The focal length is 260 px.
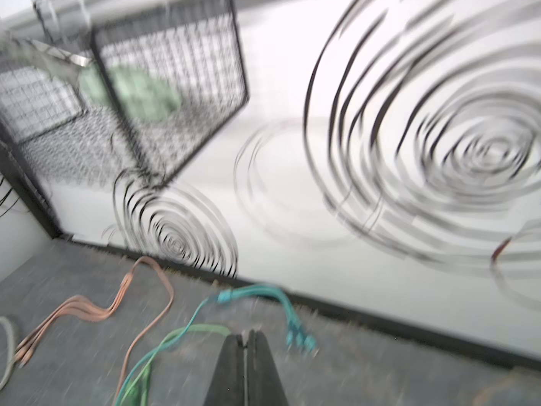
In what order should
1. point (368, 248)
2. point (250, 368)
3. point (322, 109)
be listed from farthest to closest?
point (368, 248) > point (322, 109) > point (250, 368)

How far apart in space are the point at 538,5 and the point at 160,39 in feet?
1.032

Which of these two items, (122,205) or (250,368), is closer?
(250,368)

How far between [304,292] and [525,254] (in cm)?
27.6

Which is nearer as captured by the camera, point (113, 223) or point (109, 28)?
point (109, 28)

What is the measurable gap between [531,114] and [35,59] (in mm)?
459

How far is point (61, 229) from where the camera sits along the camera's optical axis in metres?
0.683

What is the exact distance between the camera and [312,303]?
0.436 metres

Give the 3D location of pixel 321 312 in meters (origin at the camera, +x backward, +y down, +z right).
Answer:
(-0.420, 0.162, 0.077)

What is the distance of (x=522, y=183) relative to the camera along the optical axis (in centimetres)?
26.6

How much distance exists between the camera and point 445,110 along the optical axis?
25.3cm

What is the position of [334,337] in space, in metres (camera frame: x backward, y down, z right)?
(-0.378, 0.177, 0.088)

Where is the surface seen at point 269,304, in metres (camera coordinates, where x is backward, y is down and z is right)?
(-0.427, 0.155, -0.004)

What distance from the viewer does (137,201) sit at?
513 mm

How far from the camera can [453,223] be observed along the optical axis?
1.015 ft

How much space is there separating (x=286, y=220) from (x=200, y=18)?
262 millimetres

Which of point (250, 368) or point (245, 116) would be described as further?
point (245, 116)

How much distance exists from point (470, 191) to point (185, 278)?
44.3 cm

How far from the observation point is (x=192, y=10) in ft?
0.763

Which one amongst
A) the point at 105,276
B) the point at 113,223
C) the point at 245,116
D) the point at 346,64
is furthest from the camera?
the point at 113,223

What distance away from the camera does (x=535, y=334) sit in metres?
0.345

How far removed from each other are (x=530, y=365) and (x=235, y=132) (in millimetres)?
447

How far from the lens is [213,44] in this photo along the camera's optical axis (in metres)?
0.254
